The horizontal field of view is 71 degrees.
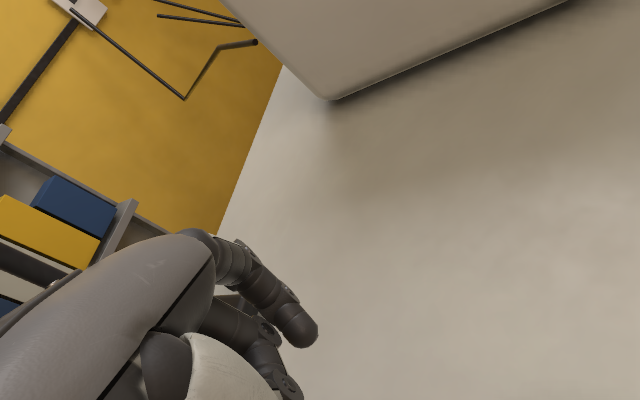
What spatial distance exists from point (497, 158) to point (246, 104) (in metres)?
2.071

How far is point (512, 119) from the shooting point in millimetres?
409

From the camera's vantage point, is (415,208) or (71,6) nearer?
(415,208)

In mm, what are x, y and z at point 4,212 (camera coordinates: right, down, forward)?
(-848, 34, 1208)

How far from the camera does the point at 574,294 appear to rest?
11.70 inches

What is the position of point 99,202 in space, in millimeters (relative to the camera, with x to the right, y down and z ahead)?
(-684, 8, 1395)

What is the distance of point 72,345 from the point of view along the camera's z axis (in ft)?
0.204

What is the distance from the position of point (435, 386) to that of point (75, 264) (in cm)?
127.0

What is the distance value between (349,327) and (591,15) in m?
0.361

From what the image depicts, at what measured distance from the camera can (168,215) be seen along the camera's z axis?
1.907 metres

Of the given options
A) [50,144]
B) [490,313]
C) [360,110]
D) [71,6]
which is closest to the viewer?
[490,313]

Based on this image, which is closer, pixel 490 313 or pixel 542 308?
pixel 542 308

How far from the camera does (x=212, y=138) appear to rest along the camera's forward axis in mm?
2146

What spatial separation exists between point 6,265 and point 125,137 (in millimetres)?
1502

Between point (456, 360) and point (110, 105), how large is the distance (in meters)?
1.824

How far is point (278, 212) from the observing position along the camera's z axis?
58.9 centimetres

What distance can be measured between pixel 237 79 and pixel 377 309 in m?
2.114

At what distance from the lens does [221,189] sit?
213.1 cm

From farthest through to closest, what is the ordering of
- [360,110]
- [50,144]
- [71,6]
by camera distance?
[71,6], [50,144], [360,110]

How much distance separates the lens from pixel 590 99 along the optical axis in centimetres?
36.6

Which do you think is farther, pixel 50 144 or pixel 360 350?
pixel 50 144

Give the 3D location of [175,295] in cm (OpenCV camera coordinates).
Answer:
(-2.7, 1.8, 8.6)

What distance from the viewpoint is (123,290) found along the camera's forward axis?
7.7 centimetres
